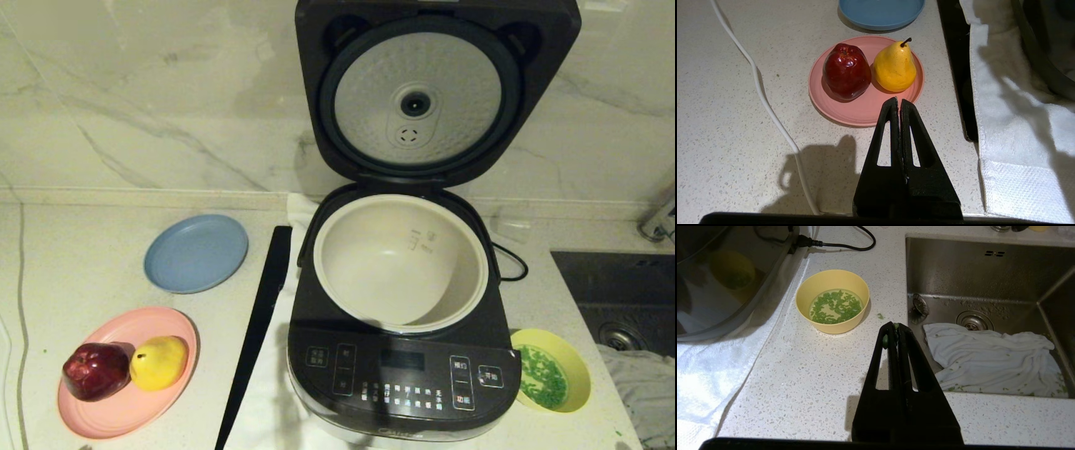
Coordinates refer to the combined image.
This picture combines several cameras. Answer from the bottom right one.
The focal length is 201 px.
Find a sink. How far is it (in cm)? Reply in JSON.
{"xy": [987, 276], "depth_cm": 52.1}
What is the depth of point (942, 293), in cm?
58.0
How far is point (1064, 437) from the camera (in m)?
0.26
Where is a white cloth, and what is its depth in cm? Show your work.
Location: (987, 356)
Endpoints: (931, 356), (1057, 363)
Size in the image = sqrt((1057 - 931)^2 + (363 - 356)^2) = 126 px
Real size ≈ 30.1 cm
Distance = focal length * real size / size in the image = 201 * 30.1 / 126 = 48.0 cm
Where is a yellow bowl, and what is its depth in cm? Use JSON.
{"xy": [832, 300], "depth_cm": 35.8}
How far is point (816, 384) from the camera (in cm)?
30.4
